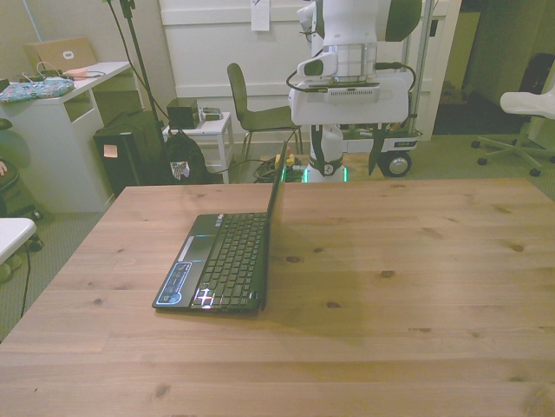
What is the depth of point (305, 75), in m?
0.549
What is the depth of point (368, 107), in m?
0.570
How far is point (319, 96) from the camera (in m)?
0.576
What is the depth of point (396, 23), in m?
0.569
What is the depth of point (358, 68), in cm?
52.5
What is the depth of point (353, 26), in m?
0.504
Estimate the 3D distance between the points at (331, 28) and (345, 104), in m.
0.118
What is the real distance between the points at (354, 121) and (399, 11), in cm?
18.7
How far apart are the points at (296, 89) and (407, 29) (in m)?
0.217
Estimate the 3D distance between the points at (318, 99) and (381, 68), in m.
0.111
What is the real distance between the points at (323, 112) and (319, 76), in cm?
6.1
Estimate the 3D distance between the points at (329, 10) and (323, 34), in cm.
7.2
